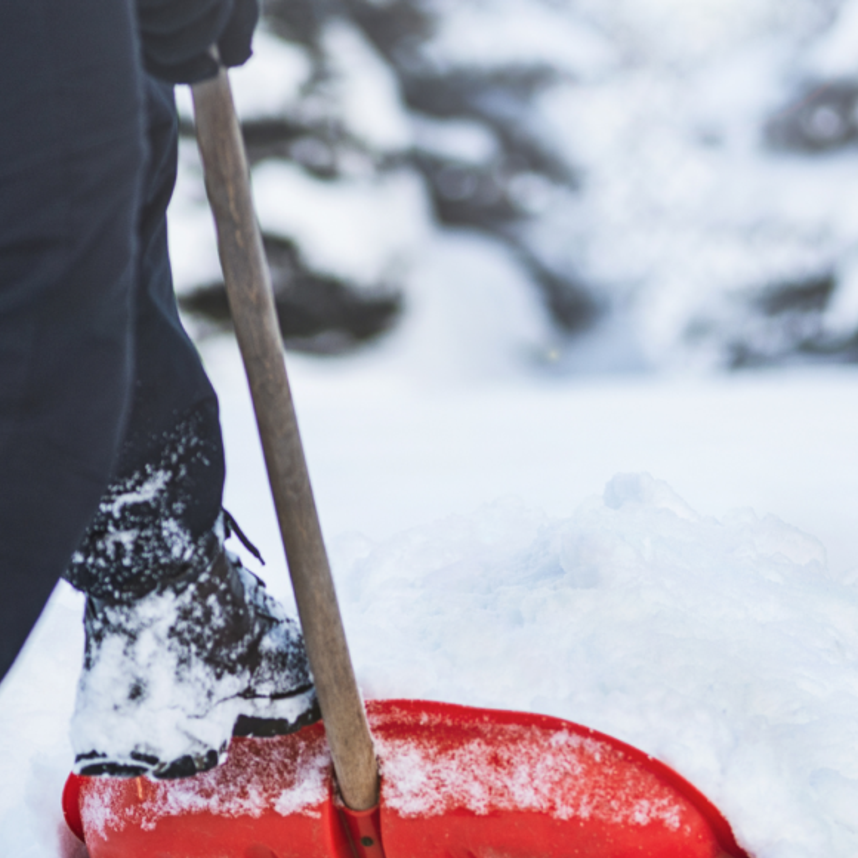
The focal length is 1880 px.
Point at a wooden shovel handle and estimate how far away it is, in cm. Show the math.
Pixel: (281, 440)
Edge pixels: (203, 82), (364, 808)
Size in pixels = sqrt((364 - 203)**2 + (808 - 82)**2) = 744 px
True size ~ 49.8 cm
Distance from the camera = focal length * true size / size in pixels = 1880 * 49.8 / 744 = 125.8 cm
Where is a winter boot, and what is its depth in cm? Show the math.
Pixel: (190, 670)
Edge pixels: (76, 756), (277, 604)
Size in pixels = sqrt((277 - 76)**2 + (756 - 604)**2) = 252 px
True size ~ 17.9 cm
Distance from the camera = focal length * true size / size in pixels = 1880 * 17.9 / 252 = 133.5 cm
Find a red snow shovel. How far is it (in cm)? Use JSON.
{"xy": [437, 758], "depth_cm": 135.7}
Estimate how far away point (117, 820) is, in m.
1.413
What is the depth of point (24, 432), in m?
1.039
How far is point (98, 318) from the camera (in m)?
1.062
